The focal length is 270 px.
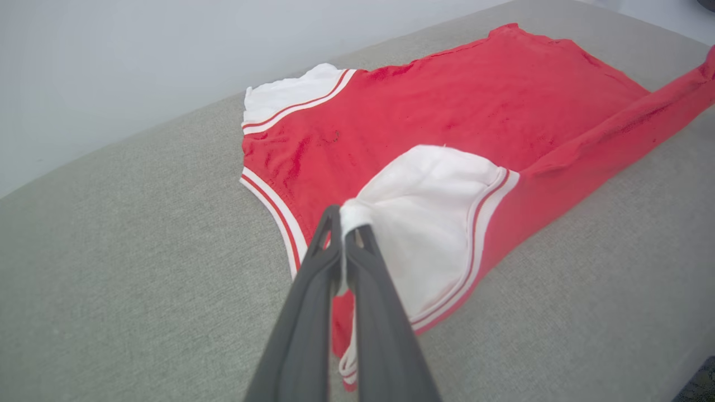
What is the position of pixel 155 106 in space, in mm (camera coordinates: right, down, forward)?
(-363, -153, 478)

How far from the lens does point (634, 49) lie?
37.9 cm

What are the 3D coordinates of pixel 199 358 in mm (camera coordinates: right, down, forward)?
(-109, 115, 181)

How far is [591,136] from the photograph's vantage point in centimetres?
25.4

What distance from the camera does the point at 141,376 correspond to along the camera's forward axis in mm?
177

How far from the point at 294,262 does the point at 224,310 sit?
61mm

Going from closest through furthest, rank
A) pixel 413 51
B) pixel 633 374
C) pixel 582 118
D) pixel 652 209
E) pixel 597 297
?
1. pixel 633 374
2. pixel 597 297
3. pixel 652 209
4. pixel 582 118
5. pixel 413 51

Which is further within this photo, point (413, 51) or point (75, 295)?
point (413, 51)

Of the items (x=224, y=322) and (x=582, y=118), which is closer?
(x=224, y=322)

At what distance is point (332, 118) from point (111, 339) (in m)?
0.28

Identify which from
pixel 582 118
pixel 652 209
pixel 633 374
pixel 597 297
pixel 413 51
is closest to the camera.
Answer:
pixel 633 374

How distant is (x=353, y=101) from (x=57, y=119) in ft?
1.72

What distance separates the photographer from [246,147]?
0.953ft

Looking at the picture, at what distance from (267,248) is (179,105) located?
16.87 inches

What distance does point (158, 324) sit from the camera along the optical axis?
0.646 ft

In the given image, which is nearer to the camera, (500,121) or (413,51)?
(500,121)

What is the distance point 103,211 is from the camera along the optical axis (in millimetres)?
273

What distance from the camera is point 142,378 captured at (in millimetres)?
176

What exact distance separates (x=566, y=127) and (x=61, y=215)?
1.813 feet

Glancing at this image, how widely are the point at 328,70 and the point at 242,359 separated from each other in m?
0.35

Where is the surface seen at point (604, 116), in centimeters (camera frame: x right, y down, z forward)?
(27.0, -8.2, 28.7)

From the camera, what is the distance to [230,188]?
27.0cm

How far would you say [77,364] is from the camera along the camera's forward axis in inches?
7.23
